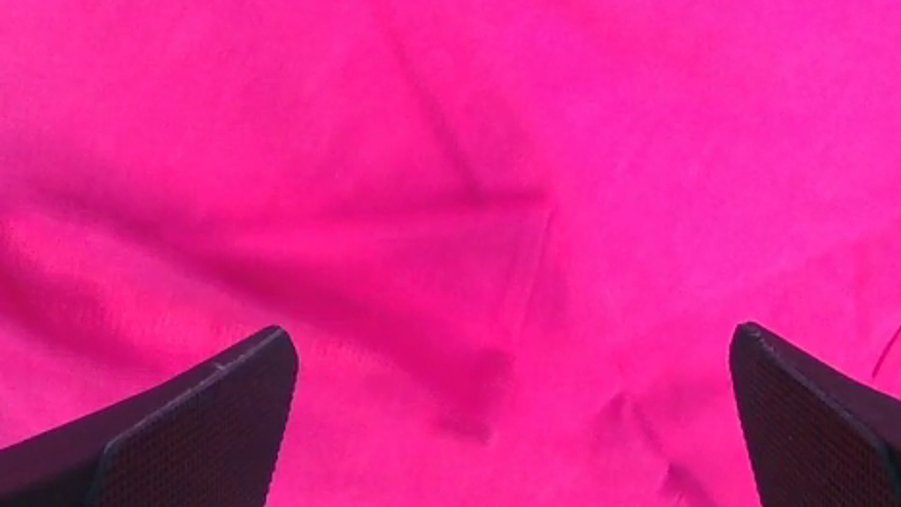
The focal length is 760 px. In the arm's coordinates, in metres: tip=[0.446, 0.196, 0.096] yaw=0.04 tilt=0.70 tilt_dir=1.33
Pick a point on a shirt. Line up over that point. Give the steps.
Shirt: pixel (591, 66)
Where the gripper would land: (458, 259)
Offset right in the image ≈ 0.039 m
Offset up in the image ≈ 0.054 m
Image right, in the arm's axes = (cos(yaw), sin(yaw)) = (cos(0.04), sin(0.04)) = (0.999, 0.040)
Image up, in the arm's axes = (-sin(yaw), cos(yaw)) = (-0.040, 0.999)
Move = offset right × image right + offset up × image up = 0.039 × (0.999, 0.040) + 0.054 × (-0.040, 0.999) = (0.037, 0.056) m
New position = tip + move = (0.446, 0.196) + (0.037, 0.056) = (0.483, 0.252) m
Length of the move = √(0.037² + 0.056²) = 0.067 m
Lined up before the move (within 0.02 m)? 0.067 ≥ 0.02, so no
